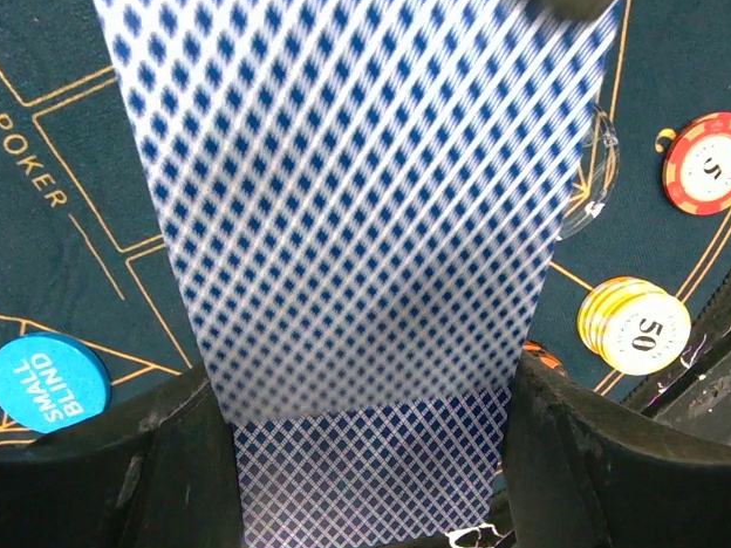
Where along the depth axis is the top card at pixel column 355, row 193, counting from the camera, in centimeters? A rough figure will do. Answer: Looking through the camera, the top card at pixel column 355, row 193 is about 8 centimeters away.
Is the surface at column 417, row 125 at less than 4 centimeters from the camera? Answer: Nope
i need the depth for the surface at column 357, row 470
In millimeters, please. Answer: Relative to the camera, the surface at column 357, row 470 sits at a depth of 116 millimeters.
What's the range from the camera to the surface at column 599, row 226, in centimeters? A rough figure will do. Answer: The distance between the lens and the surface at column 599, row 226 is 22 centimeters.
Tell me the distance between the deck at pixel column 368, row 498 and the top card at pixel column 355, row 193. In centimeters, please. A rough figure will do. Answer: Measured in 3D, the distance from the deck at pixel column 368, row 498 to the top card at pixel column 355, row 193 is 8 centimeters.
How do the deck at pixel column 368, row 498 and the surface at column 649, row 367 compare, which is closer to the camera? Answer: Of the deck at pixel column 368, row 498 and the surface at column 649, row 367, the camera is closer to the deck at pixel column 368, row 498.
